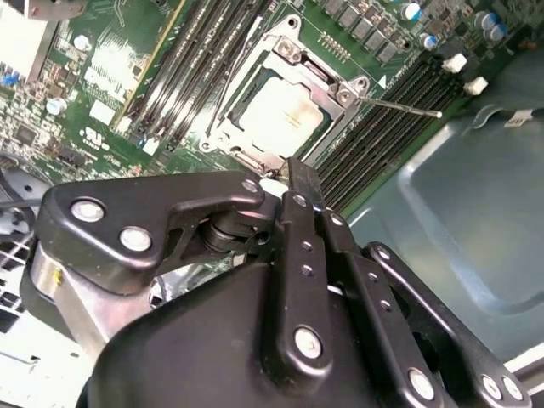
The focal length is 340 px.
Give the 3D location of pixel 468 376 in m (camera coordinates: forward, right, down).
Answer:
(0.080, 0.048, 0.042)

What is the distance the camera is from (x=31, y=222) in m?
0.248

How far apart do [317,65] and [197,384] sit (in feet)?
0.619

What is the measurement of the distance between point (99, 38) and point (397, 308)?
8.34 inches

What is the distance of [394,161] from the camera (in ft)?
0.776

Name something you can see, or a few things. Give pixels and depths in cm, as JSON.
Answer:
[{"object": "thin socket lever", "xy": [400, 106], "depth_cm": 21.2}]

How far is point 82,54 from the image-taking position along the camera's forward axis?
200 mm

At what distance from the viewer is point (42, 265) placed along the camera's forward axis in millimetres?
71

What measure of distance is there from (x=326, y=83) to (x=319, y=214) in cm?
11.1

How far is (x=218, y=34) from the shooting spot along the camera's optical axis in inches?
7.57

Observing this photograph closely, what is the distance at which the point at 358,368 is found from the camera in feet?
0.233

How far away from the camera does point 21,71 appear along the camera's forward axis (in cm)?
19.9

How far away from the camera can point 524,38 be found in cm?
19.6

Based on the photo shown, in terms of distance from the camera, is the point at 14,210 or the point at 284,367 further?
the point at 14,210

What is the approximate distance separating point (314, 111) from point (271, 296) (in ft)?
0.523

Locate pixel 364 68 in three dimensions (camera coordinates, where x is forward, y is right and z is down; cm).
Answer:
(20.5, 5.7, -8.2)

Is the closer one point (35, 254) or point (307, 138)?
point (35, 254)

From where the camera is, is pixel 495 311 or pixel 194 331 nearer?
pixel 194 331
